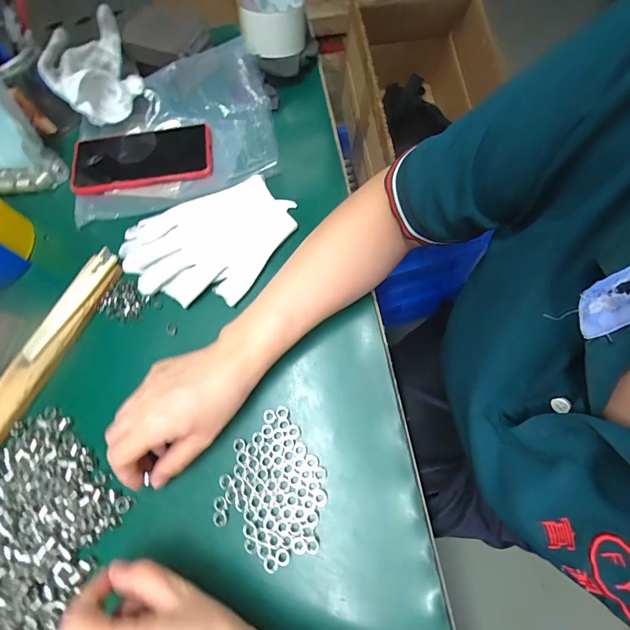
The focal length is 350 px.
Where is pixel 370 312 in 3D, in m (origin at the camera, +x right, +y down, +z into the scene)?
(0.054, -0.003, 0.335)

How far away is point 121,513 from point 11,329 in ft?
0.718

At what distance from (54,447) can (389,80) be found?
2.946 ft

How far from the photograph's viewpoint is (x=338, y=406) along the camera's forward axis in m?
0.314

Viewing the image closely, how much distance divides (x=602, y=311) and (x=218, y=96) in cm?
45.4

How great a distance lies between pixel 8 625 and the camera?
272mm

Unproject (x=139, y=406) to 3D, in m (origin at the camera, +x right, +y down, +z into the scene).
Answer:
(-0.135, 0.070, 0.272)

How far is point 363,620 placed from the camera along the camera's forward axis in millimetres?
265

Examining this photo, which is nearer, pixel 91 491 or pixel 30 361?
pixel 91 491

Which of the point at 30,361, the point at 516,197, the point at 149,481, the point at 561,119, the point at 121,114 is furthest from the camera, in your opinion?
the point at 121,114

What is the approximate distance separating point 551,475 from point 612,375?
0.308 feet

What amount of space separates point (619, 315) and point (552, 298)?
0.048m

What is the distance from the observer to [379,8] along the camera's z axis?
0.522m

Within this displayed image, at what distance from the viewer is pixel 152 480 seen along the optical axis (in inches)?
11.37

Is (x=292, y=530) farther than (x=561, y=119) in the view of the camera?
Yes

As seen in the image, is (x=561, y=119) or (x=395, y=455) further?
(x=395, y=455)

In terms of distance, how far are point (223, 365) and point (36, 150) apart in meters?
0.375

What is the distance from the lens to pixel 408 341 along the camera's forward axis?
17.56 inches

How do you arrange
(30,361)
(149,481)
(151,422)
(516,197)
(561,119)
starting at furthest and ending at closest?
(30,361)
(149,481)
(151,422)
(516,197)
(561,119)

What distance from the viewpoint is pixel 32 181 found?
42.0cm

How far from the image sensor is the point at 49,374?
0.345m

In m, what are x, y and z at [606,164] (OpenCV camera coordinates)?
(0.142, -0.073, 0.168)

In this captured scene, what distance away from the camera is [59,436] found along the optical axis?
0.323 m
